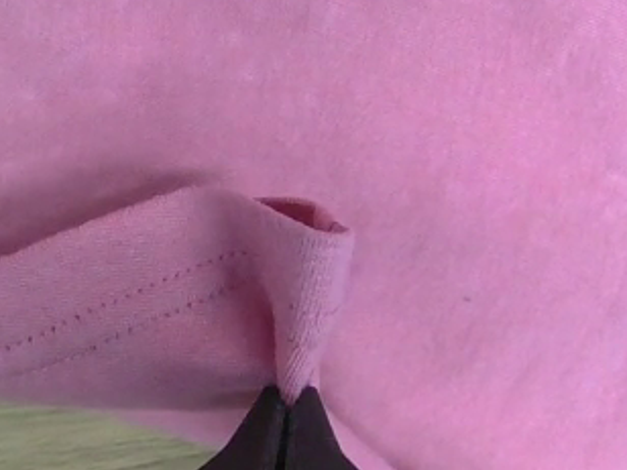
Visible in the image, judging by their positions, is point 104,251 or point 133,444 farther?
point 133,444

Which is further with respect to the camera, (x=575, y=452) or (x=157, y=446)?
(x=575, y=452)

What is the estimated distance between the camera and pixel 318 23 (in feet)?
0.517

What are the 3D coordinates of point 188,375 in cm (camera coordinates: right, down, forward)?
(-2.6, 2.9, 16.3)

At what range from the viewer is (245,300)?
0.517ft

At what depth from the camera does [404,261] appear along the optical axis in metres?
0.185

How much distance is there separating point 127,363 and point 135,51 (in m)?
0.060

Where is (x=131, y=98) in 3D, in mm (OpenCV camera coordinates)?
(-34, -25, 152)

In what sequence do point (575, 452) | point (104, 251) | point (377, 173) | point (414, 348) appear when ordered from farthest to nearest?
point (575, 452) > point (414, 348) > point (377, 173) > point (104, 251)

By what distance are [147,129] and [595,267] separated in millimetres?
118

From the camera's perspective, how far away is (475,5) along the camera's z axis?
0.544 feet

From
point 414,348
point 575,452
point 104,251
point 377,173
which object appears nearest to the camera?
point 104,251

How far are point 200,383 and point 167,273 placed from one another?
28 millimetres

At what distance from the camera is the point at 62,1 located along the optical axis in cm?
14.2

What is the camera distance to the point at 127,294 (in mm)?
152

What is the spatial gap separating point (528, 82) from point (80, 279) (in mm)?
103

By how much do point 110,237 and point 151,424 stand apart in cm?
5.6

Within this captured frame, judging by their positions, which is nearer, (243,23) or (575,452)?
(243,23)

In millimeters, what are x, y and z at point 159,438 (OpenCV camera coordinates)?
(-37, 48, 186)

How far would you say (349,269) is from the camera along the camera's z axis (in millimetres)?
182

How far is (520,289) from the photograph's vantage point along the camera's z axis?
19.9 centimetres

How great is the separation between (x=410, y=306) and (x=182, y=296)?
0.060 metres

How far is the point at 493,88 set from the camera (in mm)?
175
